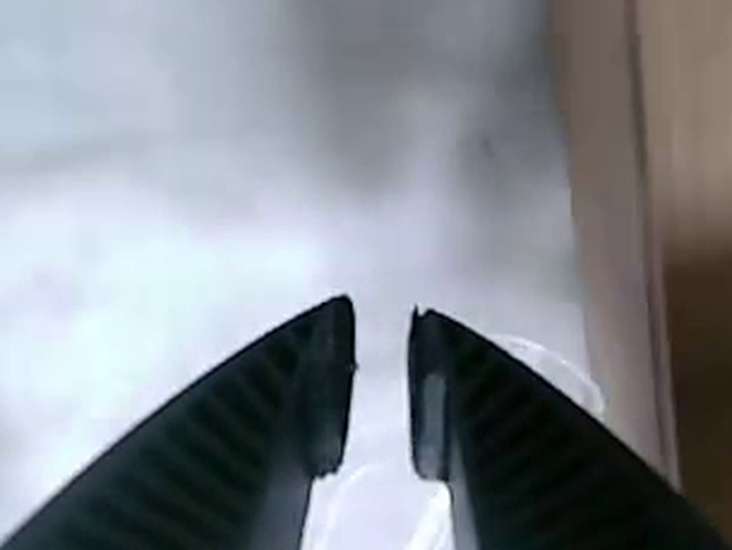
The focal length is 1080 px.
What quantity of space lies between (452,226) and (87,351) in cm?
6.0

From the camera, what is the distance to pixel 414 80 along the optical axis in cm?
15.5

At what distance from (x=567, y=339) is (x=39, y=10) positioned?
0.093m

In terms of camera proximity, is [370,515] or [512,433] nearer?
[512,433]

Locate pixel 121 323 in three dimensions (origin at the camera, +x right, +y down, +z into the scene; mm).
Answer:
(-37, 7, 169)

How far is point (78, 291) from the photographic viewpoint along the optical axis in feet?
0.548

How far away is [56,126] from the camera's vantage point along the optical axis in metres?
0.156

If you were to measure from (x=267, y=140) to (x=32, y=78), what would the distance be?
0.033m

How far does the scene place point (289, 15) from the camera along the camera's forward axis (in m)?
0.150

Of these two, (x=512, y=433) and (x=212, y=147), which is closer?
(x=512, y=433)

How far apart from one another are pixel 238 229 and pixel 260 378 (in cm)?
4.6

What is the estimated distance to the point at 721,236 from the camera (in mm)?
167

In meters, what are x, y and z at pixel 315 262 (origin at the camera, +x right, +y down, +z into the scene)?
(-0.008, -0.002, 0.166)

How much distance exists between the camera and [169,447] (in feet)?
0.363

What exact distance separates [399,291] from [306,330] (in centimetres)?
4.1

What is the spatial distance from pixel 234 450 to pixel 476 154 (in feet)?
0.219

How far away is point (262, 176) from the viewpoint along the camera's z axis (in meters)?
0.160

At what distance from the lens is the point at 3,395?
6.85 inches

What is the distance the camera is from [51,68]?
0.499 feet

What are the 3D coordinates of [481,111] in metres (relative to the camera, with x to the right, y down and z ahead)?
(0.017, -0.024, 0.157)

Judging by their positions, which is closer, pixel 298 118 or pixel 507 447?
pixel 507 447
